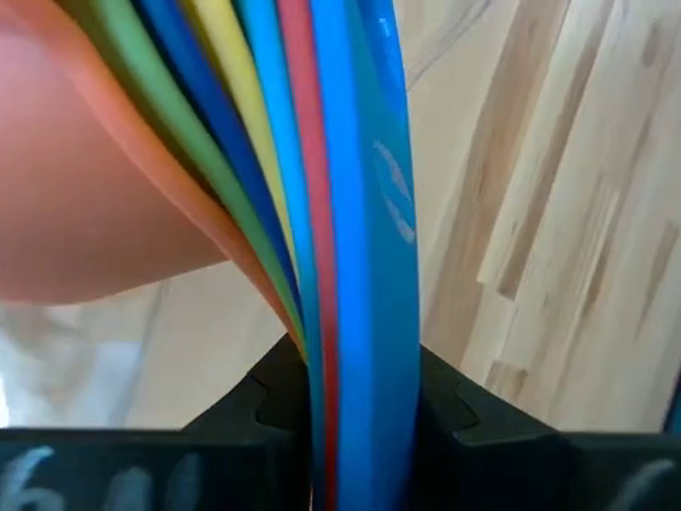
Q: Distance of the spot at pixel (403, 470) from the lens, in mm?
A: 68 mm
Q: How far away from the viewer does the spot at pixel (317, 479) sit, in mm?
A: 69 mm
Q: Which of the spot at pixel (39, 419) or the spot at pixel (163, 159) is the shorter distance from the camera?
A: The spot at pixel (163, 159)
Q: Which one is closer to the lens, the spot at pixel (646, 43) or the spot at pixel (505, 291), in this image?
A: The spot at pixel (505, 291)
